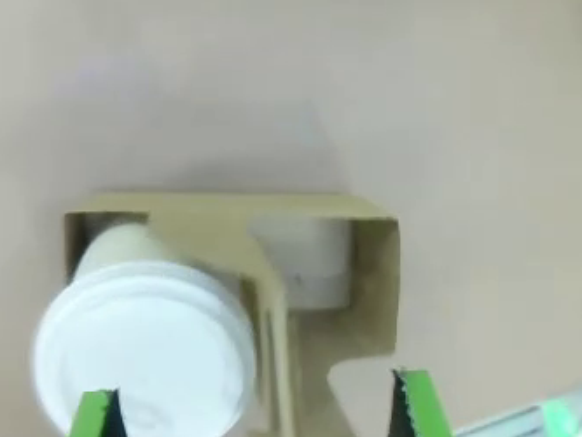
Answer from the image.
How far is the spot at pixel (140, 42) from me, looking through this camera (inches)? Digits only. 15.1
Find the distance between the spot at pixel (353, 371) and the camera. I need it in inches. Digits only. 17.6
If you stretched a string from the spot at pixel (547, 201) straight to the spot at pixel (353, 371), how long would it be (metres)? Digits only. 0.196
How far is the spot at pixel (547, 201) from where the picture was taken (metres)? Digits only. 0.460
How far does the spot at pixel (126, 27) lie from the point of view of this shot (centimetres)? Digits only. 38.0
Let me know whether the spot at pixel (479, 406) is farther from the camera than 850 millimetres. No.
